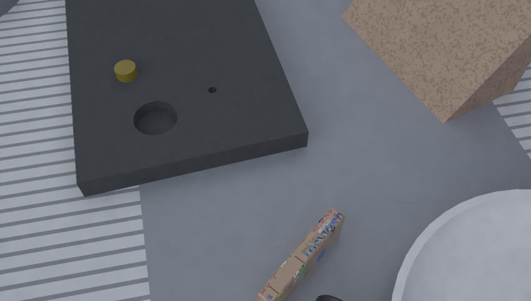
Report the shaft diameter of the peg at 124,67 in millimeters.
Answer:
13mm
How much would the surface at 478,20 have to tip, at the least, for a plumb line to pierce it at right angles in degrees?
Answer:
53 degrees
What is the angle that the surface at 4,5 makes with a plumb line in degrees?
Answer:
0 degrees
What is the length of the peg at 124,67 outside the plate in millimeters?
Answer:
7mm
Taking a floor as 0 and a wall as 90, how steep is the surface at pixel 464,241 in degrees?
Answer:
27 degrees
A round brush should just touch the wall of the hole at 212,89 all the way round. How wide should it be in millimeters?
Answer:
5mm
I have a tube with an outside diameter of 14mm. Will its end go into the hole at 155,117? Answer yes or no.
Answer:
yes
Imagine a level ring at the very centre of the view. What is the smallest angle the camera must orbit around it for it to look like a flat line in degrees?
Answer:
55 degrees
